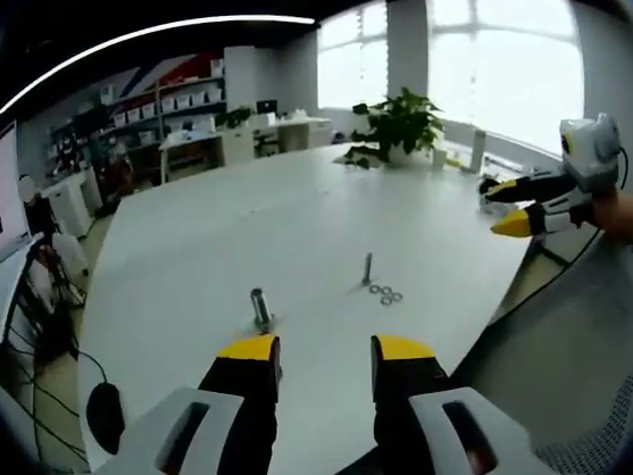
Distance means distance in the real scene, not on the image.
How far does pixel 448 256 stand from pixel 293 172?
0.695m

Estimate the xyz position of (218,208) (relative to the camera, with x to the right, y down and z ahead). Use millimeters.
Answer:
(-295, -86, 682)

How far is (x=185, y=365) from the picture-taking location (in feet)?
0.858

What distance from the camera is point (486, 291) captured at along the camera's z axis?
0.350 metres

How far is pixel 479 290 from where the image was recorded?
1.168 feet

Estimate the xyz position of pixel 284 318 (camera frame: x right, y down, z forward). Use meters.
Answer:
(-0.047, 0.120, 0.341)

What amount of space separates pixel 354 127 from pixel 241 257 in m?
3.609

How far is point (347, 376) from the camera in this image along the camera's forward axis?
25.7 cm

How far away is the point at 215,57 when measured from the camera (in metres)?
3.910

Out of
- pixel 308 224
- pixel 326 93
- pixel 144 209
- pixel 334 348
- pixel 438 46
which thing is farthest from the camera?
pixel 326 93

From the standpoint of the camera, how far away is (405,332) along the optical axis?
1.009 ft

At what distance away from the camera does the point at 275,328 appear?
1.067 ft

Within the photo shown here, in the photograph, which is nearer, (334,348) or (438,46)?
(334,348)

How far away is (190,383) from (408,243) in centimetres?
47.6

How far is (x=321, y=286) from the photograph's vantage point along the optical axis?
15.66 inches

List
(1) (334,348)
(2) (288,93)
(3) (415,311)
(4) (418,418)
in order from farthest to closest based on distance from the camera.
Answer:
1. (2) (288,93)
2. (3) (415,311)
3. (1) (334,348)
4. (4) (418,418)

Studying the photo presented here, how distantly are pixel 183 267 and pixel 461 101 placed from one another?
276.5 cm

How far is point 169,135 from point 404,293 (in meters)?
3.344

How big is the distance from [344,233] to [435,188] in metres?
0.471

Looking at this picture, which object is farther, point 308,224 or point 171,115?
point 171,115

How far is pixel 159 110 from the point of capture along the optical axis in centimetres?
364.7

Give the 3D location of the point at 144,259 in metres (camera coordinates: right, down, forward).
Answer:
(-0.406, 0.055, 0.464)
